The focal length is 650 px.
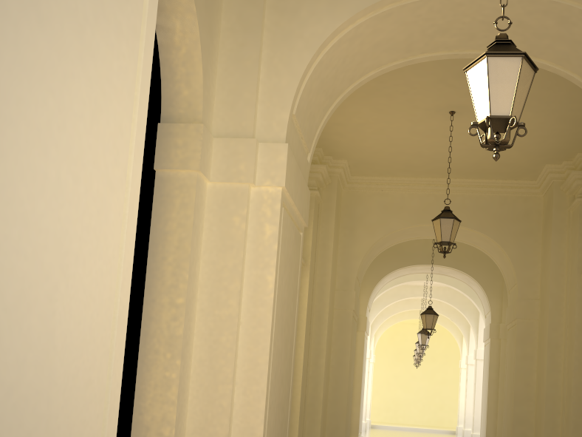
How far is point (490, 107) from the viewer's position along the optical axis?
4439 millimetres

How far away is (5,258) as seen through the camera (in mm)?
2110

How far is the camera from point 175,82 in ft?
20.6

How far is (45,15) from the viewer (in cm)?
239

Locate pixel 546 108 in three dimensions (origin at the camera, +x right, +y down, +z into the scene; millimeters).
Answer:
(4230, -1801, 11008)

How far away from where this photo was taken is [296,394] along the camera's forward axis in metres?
12.3

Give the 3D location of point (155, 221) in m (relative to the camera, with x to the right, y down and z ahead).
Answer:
(-1.22, 0.04, 6.03)

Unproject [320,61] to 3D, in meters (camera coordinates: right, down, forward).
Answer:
(0.31, -1.54, 6.86)

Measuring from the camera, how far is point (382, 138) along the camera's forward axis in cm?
1283

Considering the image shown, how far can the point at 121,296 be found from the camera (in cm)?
291

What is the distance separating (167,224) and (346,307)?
8.92m

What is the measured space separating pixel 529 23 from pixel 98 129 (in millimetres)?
5601

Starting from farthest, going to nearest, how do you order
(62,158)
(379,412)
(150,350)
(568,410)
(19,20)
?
1. (379,412)
2. (568,410)
3. (150,350)
4. (62,158)
5. (19,20)

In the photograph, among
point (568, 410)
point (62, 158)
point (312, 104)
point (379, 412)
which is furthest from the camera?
point (379, 412)

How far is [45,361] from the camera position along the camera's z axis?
2.30 metres

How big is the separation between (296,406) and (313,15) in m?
7.86

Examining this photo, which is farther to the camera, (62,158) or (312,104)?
(312,104)

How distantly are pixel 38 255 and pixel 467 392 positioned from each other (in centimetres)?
3001

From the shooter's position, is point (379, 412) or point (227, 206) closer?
point (227, 206)

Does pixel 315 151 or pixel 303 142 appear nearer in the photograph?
pixel 303 142

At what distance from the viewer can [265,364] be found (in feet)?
19.4

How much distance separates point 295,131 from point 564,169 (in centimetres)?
839

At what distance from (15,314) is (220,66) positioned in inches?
191
